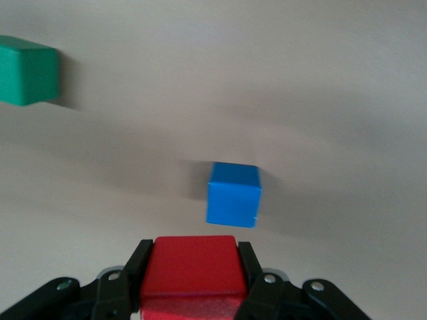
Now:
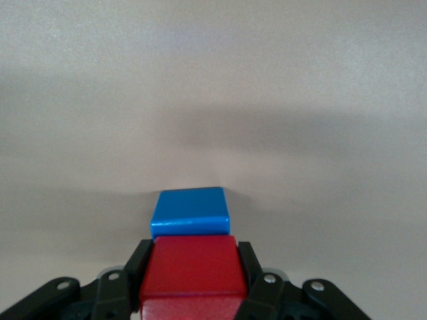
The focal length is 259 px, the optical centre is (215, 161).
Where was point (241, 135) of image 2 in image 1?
[278, 133]
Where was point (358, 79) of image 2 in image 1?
[374, 106]
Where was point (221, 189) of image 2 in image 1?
[257, 168]
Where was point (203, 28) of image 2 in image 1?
[266, 54]
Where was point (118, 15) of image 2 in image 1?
[209, 38]
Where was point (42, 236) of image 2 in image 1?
[128, 178]
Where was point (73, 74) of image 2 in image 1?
[170, 73]
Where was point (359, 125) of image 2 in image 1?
[368, 139]
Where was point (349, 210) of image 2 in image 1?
[348, 199]
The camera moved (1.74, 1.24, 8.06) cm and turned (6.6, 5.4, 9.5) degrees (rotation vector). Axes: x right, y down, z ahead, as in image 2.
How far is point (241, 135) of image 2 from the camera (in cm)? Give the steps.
Same point in image 1: (278, 133)
Lens distortion: small
With the camera's turn undone = (278, 133) rotated by (-6.6, -5.4, -9.5) degrees = (249, 155)
Shift in y = 155 - 135 = 20 px
Pixels from centre = 155 - 161 = -6 px
Depth = (focal length * move down - pixels from centre * move ahead) / shift = (259 * 1.24 - (-6) * 8.06) / 20 = (321.16 - (-48.36)) / 20 = 369.52 / 20 = 18.5 cm
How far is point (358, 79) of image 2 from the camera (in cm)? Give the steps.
Same point in image 1: (374, 106)
Lens distortion: small
With the camera's turn undone = (374, 106) rotated by (-6.6, -5.4, -9.5) degrees = (331, 117)
Shift in y = 117 - 79 = 38 px
Pixels from centre = 117 - 161 = -44 px
Depth = (focal length * move down - pixels from centre * move ahead) / shift = (259 * 1.24 - (-44) * 8.06) / 38 = (321.16 - (-354.64)) / 38 = 675.8 / 38 = 17.8 cm
